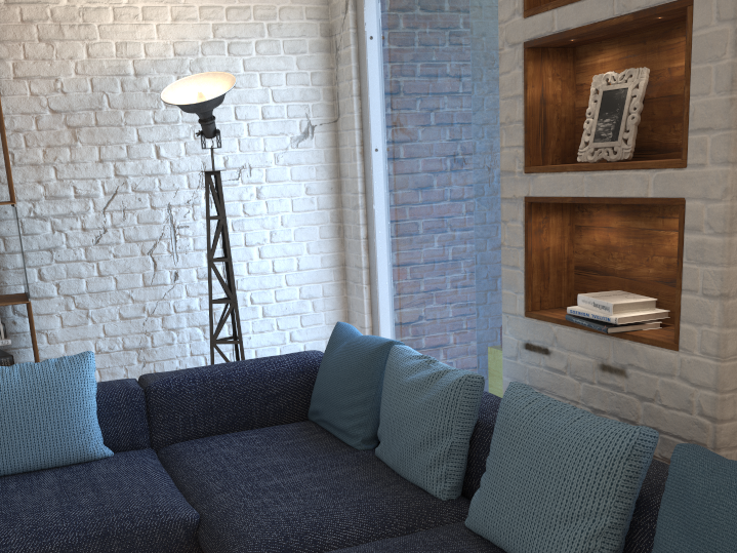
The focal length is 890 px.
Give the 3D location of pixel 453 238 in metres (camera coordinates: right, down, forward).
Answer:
(0.35, -0.15, 3.82)

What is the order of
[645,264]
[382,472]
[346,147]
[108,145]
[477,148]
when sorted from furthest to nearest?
[346,147], [108,145], [477,148], [382,472], [645,264]

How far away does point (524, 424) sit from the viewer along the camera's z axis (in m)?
2.20

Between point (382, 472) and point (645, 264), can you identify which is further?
point (382, 472)

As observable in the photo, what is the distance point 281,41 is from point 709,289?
2.88m

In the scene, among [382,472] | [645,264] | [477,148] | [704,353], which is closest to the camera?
[704,353]

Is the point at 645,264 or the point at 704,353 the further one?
the point at 645,264

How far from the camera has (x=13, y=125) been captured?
403 centimetres

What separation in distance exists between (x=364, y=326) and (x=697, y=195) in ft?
8.35

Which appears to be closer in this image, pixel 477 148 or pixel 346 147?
pixel 477 148

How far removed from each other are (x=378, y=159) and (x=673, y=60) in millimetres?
2072

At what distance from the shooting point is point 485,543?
7.37 feet

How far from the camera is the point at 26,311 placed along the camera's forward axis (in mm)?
4096

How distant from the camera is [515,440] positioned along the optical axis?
7.23 ft

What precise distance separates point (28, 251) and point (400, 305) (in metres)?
1.75

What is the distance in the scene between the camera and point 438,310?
13.1ft

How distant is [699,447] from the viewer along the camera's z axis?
177 cm

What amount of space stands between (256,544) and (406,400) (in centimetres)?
70

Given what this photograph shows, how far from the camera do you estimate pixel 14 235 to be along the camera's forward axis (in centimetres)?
406

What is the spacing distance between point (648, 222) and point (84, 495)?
1.90m

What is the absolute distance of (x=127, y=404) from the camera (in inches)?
130

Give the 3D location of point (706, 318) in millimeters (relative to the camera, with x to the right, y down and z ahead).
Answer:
(798, 103, 2156)

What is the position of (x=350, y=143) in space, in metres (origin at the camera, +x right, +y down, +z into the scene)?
(-0.09, -0.64, 4.50)
